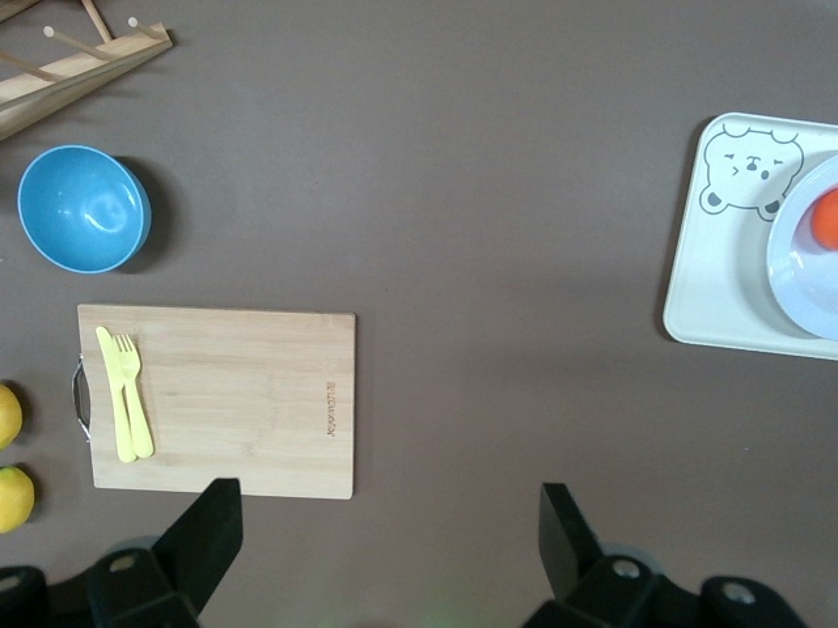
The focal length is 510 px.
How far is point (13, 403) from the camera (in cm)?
61.0
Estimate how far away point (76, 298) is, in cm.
60.8
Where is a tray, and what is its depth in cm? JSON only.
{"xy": [752, 157], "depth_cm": 57.8}
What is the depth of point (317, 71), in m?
0.563
